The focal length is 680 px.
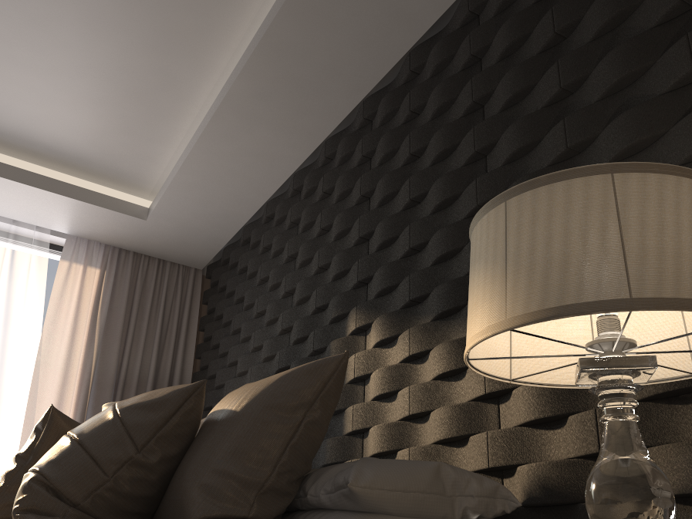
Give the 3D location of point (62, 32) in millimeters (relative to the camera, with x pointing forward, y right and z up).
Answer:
(3106, -1243, 1007)

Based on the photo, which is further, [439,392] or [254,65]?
[254,65]

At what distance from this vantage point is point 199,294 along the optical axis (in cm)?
513

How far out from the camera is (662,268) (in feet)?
2.80

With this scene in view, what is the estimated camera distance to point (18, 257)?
4.49 metres

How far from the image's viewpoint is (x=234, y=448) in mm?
1744

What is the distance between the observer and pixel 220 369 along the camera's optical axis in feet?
14.2

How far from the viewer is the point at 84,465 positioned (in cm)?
179

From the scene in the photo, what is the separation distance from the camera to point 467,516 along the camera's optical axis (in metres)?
1.64

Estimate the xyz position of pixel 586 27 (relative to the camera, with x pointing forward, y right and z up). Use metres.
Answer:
(1.85, 0.68, 0.65)

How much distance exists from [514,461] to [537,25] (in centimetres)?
131

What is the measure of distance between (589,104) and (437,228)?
2.42ft

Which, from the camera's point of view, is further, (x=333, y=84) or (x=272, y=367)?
(x=272, y=367)

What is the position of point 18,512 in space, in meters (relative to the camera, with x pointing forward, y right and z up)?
(1.72, -0.78, -0.61)

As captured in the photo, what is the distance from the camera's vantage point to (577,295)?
0.87 m

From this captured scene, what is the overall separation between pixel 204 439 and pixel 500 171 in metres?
1.16

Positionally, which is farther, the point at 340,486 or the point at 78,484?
the point at 78,484

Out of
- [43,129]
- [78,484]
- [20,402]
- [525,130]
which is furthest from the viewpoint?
[20,402]

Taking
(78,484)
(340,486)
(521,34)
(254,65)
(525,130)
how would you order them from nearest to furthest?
(340,486) → (78,484) → (525,130) → (521,34) → (254,65)

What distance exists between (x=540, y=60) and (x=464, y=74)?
44cm

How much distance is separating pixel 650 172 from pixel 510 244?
0.72ft

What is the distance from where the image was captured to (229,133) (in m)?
3.46

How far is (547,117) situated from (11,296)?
3679 mm
